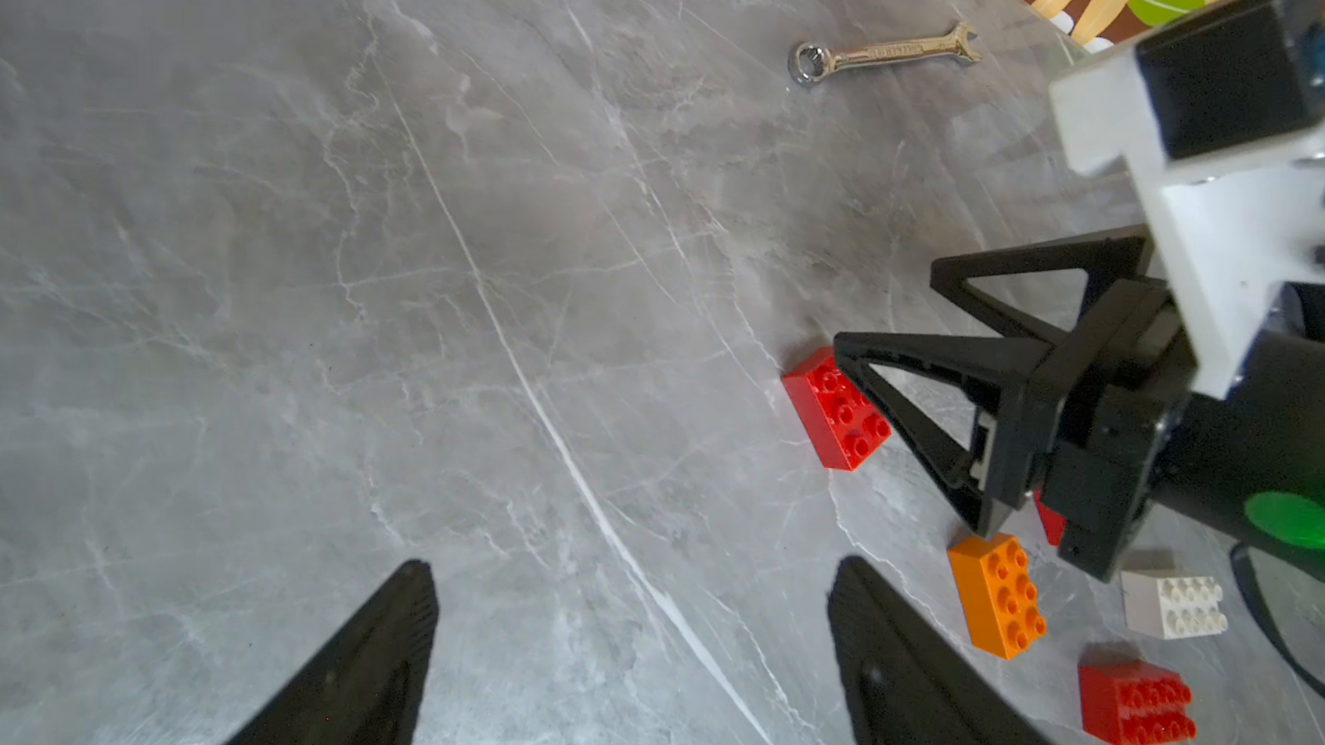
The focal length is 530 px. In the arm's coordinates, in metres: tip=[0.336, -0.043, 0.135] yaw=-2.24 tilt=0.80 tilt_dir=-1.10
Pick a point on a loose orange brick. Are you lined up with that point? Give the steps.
Loose orange brick: pixel (1000, 595)
Where the gripper would land if it went straight down: (506, 509)
Error right in the picture ≈ 0.255 m
Error up in the picture ≈ -0.051 m
Picture right, in the arm's axes = (cos(yaw), sin(yaw)) = (cos(-2.24), sin(-2.24)) = (-0.620, -0.784)
Picture up, in the arm's axes = (-sin(yaw), cos(yaw)) = (0.784, -0.620)
Move = error right · picture right + error up · picture up = 0.255 · (-0.620, -0.784) + (-0.051) · (0.784, -0.620) = (-0.198, -0.168) m
Goal = tip + move = (0.336, -0.043) + (-0.198, -0.168) = (0.138, -0.211) m
Distance to move = √((-0.198)² + (-0.168)²) = 0.260 m
Lined up (within 0.02 m)? 0.260 ≥ 0.02, so no
